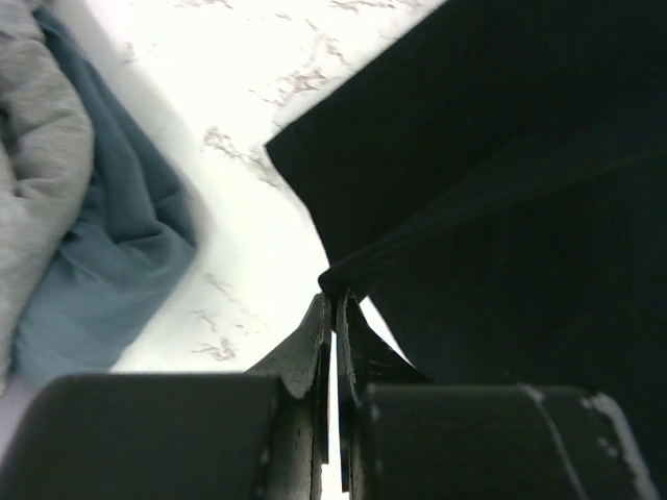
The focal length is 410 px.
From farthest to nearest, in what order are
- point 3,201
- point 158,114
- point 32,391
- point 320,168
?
point 32,391, point 158,114, point 320,168, point 3,201

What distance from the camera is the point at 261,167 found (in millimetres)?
225

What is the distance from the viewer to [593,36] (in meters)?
0.162

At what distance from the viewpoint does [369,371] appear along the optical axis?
0.260ft

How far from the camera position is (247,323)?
0.832ft

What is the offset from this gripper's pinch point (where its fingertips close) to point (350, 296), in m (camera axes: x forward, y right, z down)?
(-0.010, 0.005, -0.004)

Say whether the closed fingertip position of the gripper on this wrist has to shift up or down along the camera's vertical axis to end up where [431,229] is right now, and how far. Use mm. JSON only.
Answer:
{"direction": "up", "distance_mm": 29}

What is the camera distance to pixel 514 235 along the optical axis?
7.55 inches

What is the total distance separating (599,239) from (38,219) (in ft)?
0.769

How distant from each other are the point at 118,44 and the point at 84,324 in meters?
0.162

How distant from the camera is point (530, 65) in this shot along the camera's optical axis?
0.563ft

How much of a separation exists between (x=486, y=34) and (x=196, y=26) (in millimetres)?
150

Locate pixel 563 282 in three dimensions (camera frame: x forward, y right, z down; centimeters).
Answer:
(19.0, 10.5, 1.4)

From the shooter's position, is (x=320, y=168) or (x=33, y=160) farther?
(x=320, y=168)

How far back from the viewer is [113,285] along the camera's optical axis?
0.629ft

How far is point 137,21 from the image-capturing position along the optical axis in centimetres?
23.0

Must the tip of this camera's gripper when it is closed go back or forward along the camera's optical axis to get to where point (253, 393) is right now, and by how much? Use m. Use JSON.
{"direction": "back", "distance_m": 0.116}

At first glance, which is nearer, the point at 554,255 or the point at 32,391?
the point at 554,255

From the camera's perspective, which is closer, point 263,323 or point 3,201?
point 3,201

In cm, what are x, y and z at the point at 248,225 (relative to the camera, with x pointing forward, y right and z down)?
(23.7, -5.3, -1.5)

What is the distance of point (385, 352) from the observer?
0.297ft

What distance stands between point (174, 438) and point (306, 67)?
203 mm

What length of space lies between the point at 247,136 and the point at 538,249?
6.29 inches

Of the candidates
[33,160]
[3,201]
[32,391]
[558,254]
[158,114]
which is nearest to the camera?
[3,201]

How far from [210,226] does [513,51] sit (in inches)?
7.20

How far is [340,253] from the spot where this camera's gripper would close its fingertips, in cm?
7.3

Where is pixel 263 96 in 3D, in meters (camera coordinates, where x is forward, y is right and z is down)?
(0.215, -0.040, -0.082)
